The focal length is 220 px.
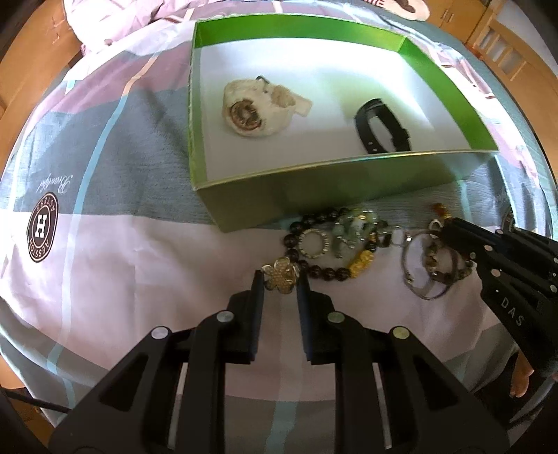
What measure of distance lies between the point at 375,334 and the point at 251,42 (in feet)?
0.894

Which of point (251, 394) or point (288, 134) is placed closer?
point (251, 394)

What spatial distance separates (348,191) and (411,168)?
0.147ft

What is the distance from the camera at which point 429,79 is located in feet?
0.574

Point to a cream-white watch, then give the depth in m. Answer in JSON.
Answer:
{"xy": [258, 108], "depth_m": 0.141}

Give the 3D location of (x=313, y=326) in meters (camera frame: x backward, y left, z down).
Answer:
(-0.077, -0.014, 0.041)

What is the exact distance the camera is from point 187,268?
0.136m

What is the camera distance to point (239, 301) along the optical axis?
9.1 centimetres

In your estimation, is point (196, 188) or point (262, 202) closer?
point (196, 188)

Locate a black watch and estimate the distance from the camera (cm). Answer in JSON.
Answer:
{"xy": [382, 129], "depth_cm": 19.1}

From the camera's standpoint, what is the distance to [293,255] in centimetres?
14.4

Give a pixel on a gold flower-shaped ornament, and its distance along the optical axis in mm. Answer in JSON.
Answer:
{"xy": [281, 275], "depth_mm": 118}

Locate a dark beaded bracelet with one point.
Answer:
(326, 244)

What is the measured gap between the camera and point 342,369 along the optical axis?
0.170 feet

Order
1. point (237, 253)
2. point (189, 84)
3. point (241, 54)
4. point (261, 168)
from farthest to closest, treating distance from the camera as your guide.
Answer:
1. point (241, 54)
2. point (261, 168)
3. point (237, 253)
4. point (189, 84)

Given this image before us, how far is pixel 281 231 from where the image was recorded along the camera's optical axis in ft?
0.493

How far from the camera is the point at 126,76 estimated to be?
0.636 ft

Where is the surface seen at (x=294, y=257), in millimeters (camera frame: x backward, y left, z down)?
(-144, -11, 24)

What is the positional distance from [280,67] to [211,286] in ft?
0.792

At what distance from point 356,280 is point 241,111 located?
155 mm

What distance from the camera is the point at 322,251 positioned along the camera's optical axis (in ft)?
0.488

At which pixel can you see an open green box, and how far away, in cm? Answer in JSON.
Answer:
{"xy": [331, 189], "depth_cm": 11.6}
